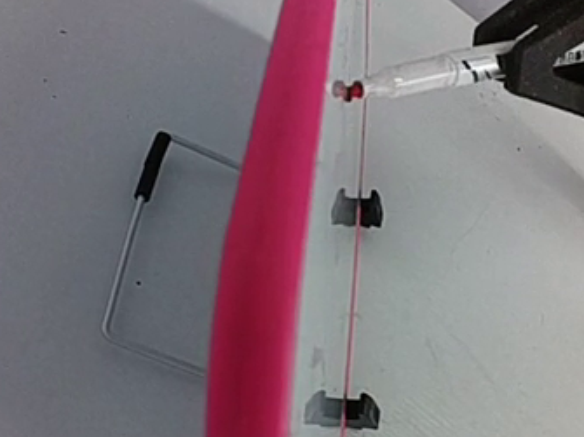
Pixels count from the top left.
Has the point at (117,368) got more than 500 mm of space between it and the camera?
No
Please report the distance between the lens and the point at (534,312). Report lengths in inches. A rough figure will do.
19
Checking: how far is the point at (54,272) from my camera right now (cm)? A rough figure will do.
33
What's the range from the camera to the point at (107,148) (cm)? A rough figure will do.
39
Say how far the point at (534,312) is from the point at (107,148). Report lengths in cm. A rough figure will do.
36
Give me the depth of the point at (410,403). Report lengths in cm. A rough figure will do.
38
